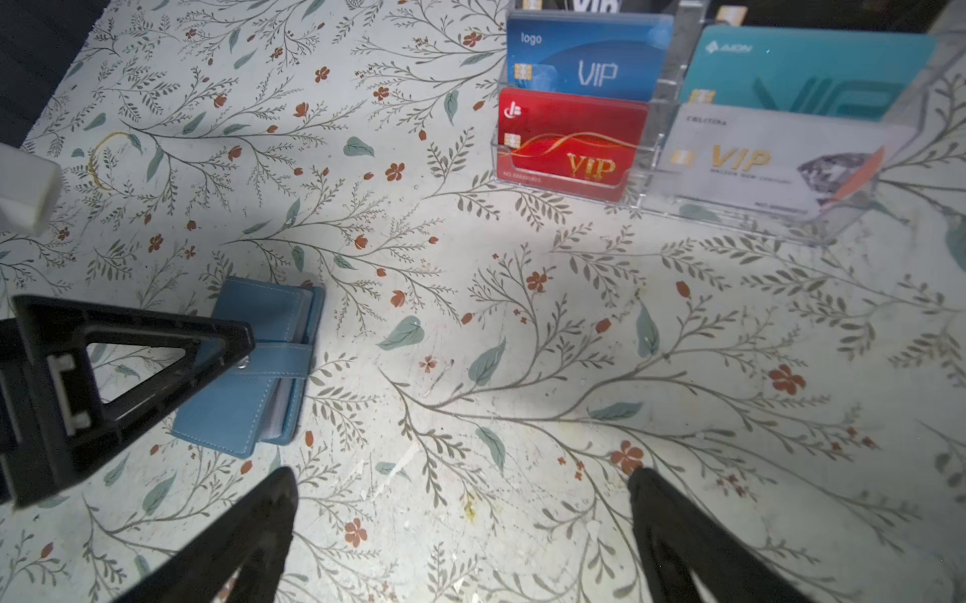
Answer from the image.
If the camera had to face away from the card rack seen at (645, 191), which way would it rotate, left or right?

left

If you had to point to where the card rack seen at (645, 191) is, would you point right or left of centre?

right

